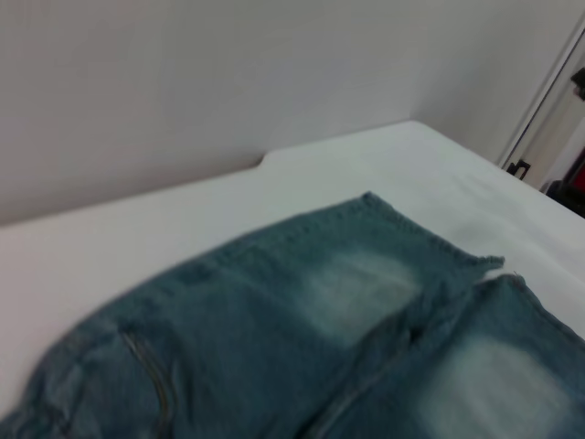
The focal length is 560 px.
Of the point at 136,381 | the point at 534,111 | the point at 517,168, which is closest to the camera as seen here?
the point at 136,381

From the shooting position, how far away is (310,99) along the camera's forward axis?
678mm

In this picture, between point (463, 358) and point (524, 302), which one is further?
point (524, 302)

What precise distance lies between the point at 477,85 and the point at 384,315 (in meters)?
0.725

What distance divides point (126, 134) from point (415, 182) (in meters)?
0.411

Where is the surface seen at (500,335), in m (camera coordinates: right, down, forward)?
(0.195, 0.104, 0.513)

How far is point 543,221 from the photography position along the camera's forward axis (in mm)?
744

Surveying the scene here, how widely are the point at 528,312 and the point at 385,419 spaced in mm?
240

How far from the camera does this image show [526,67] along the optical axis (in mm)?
1230

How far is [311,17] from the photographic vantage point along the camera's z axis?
0.587 meters

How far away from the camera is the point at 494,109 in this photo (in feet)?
4.098

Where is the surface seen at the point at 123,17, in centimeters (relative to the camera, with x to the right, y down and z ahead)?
(-12.4, -15.5, 42.8)

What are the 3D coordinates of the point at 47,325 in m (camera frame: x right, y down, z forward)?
(-0.164, 0.071, 0.385)

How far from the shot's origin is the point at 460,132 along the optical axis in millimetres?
1173

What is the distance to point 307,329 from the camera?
0.453 m

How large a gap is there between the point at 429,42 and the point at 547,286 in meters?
0.398

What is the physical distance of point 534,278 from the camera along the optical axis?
24.50 inches

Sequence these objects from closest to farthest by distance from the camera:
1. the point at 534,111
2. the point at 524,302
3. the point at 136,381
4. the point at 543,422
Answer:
1. the point at 136,381
2. the point at 543,422
3. the point at 524,302
4. the point at 534,111

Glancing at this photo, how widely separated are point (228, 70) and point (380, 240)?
24.0 centimetres

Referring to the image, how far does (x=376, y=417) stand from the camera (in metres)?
0.395

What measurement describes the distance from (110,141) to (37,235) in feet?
0.330

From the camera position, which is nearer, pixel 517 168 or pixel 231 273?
pixel 231 273

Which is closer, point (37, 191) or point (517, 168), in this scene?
point (37, 191)
